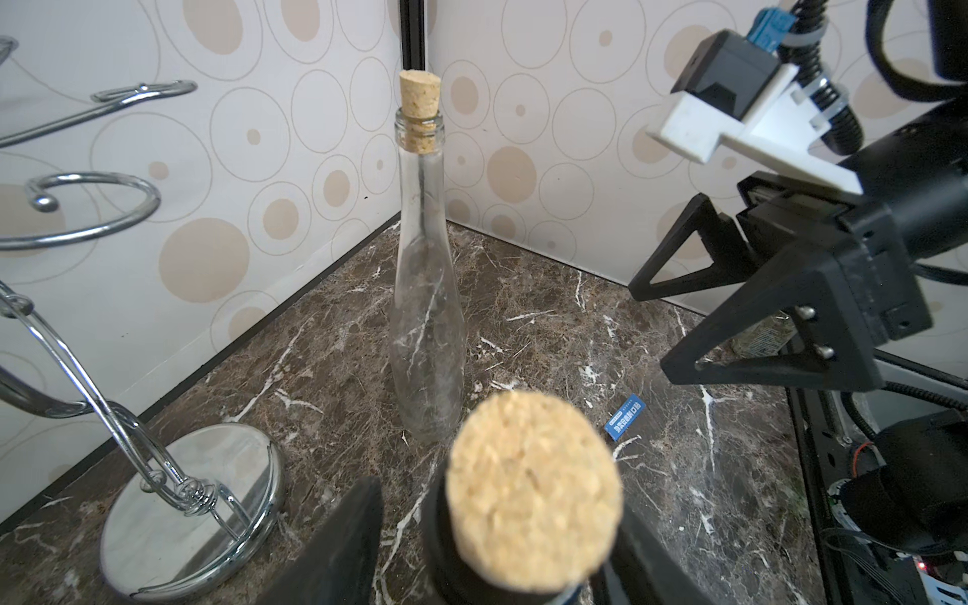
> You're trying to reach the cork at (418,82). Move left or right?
left
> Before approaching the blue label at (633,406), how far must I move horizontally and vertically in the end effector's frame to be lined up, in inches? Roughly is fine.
right 8, down 9
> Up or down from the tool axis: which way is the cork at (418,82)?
up
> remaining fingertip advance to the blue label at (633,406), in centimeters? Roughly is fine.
27
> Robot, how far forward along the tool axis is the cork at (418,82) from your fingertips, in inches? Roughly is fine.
6
